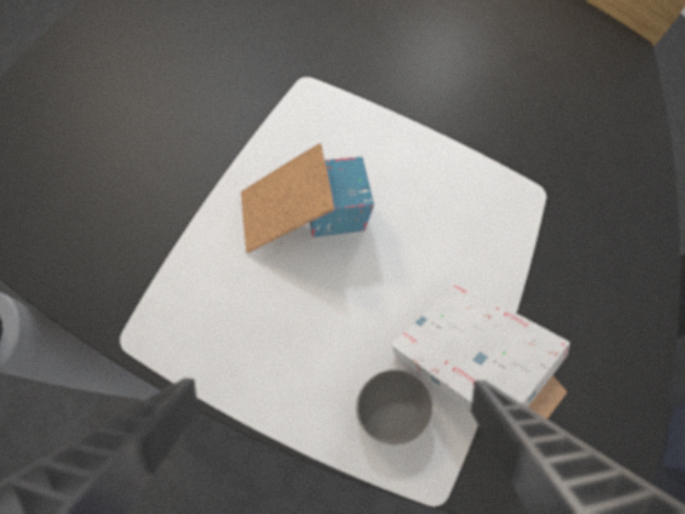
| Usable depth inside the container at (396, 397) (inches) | 1.1 |
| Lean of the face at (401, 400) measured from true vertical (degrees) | 90 |
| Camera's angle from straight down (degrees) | 23 |
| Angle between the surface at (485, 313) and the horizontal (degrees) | 37 |
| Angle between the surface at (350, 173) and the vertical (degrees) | 90 |
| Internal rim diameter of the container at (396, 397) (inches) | 2.7 |
